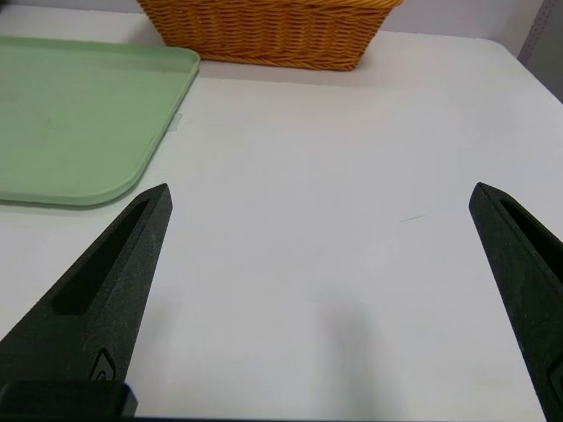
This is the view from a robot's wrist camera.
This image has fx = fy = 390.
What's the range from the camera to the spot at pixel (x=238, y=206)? 10.5 inches
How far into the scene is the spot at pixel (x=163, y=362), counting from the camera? 7.3 inches
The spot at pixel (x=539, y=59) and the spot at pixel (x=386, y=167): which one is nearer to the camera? the spot at pixel (x=386, y=167)
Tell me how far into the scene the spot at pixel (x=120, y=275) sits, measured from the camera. 3.3 inches
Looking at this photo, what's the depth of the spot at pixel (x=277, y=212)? 10.4 inches
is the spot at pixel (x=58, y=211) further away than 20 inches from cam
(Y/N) N
